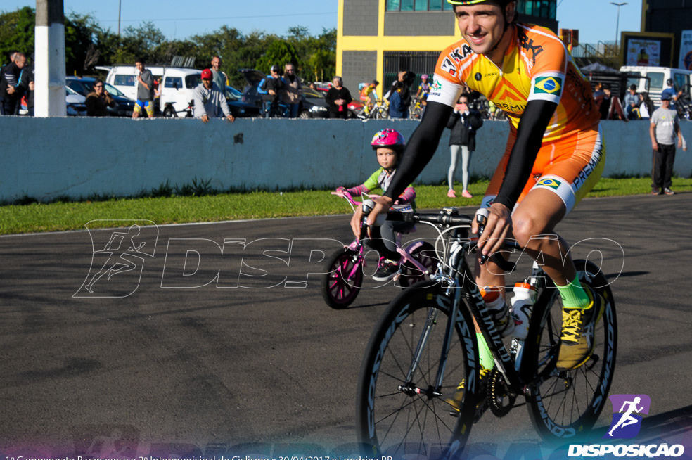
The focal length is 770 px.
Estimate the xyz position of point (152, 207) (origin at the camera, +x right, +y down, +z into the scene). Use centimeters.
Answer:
(-306, -36, 1222)

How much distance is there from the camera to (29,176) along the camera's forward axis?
12.2 m

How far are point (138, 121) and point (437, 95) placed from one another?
10.3 m

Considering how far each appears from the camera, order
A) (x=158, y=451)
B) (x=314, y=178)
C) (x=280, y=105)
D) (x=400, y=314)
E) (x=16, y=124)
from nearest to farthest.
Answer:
(x=400, y=314) < (x=158, y=451) < (x=16, y=124) < (x=314, y=178) < (x=280, y=105)

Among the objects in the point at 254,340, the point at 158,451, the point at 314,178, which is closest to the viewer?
the point at 158,451

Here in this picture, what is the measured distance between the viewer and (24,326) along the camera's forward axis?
227 inches

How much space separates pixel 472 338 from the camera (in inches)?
133

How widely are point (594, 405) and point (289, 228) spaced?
6.93 metres

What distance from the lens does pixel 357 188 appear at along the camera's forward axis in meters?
7.23

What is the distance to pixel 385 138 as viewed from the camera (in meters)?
7.31

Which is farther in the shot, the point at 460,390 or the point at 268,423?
the point at 268,423

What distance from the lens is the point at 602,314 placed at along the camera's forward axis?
4136mm

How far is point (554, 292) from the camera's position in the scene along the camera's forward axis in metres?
3.94

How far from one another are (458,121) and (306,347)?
401 inches

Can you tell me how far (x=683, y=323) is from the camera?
6393mm

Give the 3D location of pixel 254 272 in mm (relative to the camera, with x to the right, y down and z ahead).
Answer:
(-945, 442, 8026)

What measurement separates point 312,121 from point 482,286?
1200 centimetres

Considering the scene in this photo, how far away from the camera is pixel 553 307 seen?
398 centimetres

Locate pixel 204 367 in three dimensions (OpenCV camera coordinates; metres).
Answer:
(-0.91, 0.89, 5.00)

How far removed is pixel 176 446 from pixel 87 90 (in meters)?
27.2

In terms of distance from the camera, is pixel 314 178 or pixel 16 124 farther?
pixel 314 178

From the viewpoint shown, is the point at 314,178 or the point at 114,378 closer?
the point at 114,378

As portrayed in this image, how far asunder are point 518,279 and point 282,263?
2566 mm
